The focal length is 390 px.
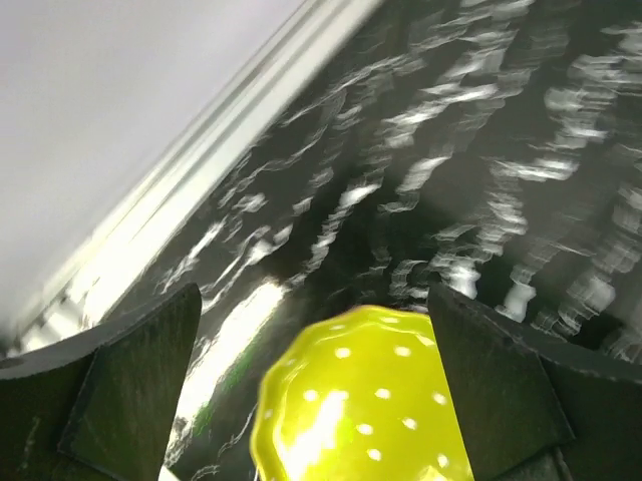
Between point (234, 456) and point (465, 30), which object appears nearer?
point (234, 456)

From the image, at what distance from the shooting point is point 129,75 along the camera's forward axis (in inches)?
12.74

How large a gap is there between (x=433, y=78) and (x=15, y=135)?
0.364 metres

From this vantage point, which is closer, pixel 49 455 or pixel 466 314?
pixel 49 455

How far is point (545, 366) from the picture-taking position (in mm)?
75

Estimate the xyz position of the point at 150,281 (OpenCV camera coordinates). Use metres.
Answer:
(-0.159, 0.034, 0.360)

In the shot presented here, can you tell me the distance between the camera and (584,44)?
1.312 feet

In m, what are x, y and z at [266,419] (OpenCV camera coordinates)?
(-0.043, 0.135, 0.299)

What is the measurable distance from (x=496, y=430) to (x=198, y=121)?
0.412 m

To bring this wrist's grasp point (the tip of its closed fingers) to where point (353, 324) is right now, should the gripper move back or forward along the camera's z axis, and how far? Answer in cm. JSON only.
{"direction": "forward", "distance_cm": 17.0}

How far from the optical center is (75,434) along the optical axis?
0.235 ft

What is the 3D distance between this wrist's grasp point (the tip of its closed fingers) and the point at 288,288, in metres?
0.213

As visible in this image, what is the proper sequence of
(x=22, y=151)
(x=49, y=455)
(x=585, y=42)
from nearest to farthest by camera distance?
(x=49, y=455) → (x=22, y=151) → (x=585, y=42)

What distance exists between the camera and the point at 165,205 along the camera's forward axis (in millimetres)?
383

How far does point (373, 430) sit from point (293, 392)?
0.072 metres

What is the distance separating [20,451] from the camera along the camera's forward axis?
0.061m

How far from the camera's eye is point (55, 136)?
0.305 m

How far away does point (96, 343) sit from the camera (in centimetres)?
8.7

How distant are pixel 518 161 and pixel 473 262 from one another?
0.362 feet

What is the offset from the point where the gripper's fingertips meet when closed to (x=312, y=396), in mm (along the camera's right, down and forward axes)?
(-6, 103, 163)

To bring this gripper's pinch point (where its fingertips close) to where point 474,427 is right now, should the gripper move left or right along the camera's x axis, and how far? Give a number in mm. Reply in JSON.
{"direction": "right", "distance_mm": 44}

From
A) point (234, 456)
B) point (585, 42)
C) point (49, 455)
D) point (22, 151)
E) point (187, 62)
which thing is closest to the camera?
point (49, 455)

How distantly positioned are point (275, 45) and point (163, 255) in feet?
0.849

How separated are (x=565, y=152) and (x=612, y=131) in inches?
2.13

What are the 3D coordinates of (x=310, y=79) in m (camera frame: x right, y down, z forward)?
(-0.012, -0.167, 0.395)

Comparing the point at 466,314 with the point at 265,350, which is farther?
the point at 265,350

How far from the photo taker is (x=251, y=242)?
0.366 metres
